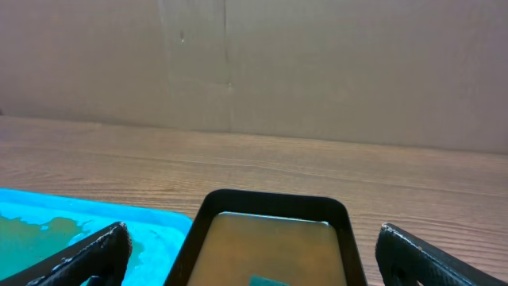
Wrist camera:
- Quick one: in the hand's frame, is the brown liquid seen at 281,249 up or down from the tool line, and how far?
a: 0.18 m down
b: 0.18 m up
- a: 0.18 m down
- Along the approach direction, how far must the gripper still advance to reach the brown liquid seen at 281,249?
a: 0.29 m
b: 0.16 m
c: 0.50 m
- b: 0.16 m
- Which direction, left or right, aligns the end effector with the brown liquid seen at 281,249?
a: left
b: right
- b: right
